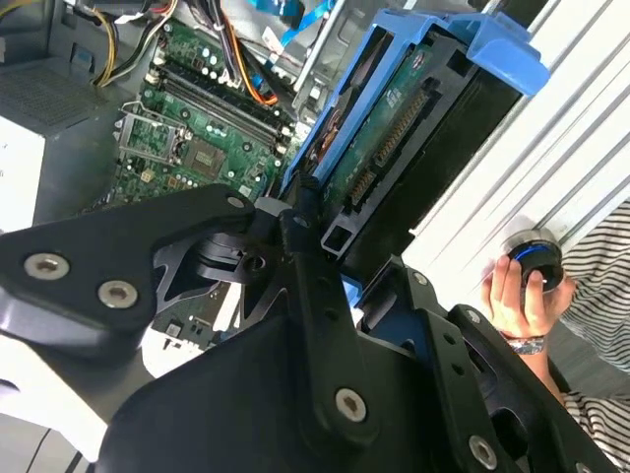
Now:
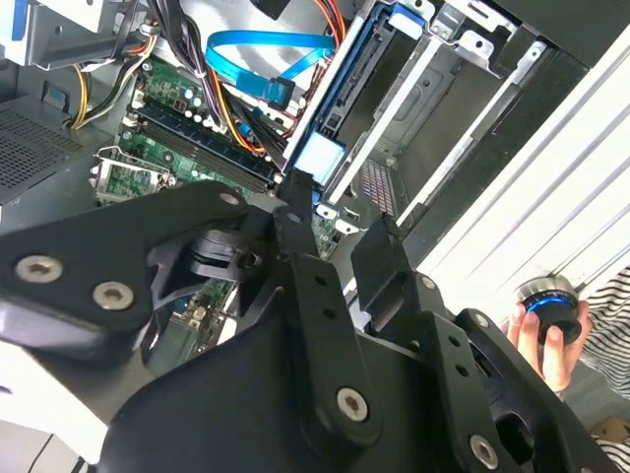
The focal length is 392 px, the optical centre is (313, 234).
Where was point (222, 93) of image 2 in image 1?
[238, 46]
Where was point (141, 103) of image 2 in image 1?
[162, 60]
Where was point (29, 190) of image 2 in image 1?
[66, 130]
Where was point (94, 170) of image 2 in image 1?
[118, 124]
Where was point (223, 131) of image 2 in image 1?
[237, 86]
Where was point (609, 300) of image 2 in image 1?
[595, 266]
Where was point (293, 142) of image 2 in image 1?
[303, 76]
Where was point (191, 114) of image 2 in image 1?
[207, 71]
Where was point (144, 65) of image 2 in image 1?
[165, 26]
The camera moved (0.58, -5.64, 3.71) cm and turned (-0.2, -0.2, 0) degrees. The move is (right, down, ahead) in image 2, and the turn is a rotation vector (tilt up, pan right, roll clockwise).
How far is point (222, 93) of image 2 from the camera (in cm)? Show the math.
Match in image 1: (238, 46)
Lens distortion: small
With the camera's turn undone = (238, 46) rotated by (0.2, 0.2, 0) degrees = (239, 44)
Parallax in y = 44 - 93 = -49 px
Pixels from centre = 44 - 234 = -190 px
Depth = (focal length * move down - pixels from centre * move ahead) / parallax = (392 * (-5.64) - (-190) * 3.71) / (-49) = (-2210.88 - (-704.9)) / (-49) = -1505.98 / (-49) = 30.7 cm
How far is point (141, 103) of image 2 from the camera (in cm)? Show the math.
Match in image 1: (162, 60)
Lens distortion: small
With the camera's turn undone = (162, 60) rotated by (0.2, 0.2, 0) degrees = (163, 59)
Parallax in y = 59 - 103 = -44 px
Pixels from centre = 59 - 234 = -175 px
Depth = (focal length * move down - pixels from centre * move ahead) / parallax = (392 * (-5.64) - (-175) * 3.71) / (-44) = (-2210.88 - (-649.25)) / (-44) = -1561.63 / (-44) = 35.5 cm
